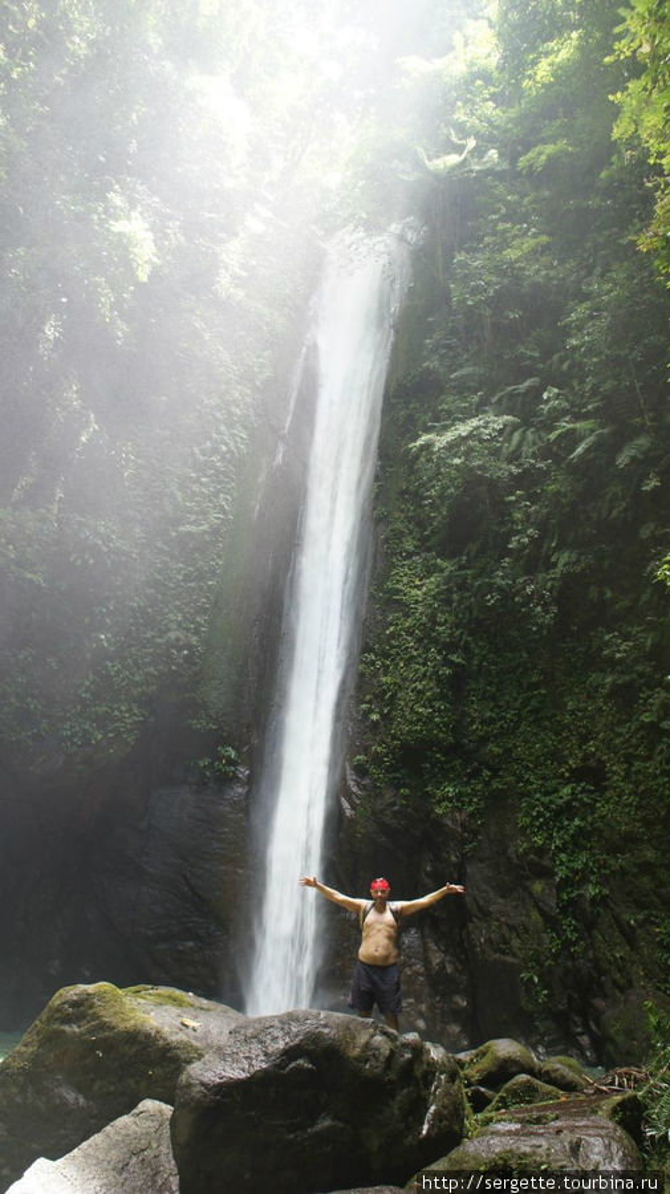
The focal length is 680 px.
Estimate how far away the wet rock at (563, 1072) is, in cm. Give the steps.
Edge pixels: (543, 1062), (590, 1087)
Actual span: about 42.6 cm
Span in the image = sqrt((590 - 543)^2 + (1087 - 1062)^2) = 53 px
Depth = focal length * actual span / span in the image = 680 * 42.6 / 53 = 546.6 cm
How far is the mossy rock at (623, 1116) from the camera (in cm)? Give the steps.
Edge pixels: (636, 1093), (637, 1144)
Actual span: about 31.3 cm
Span in the image = sqrt((637 - 636)^2 + (1144 - 1093)^2) = 51 px
Depth = focal length * actual span / span in the image = 680 * 31.3 / 51 = 417.3 cm
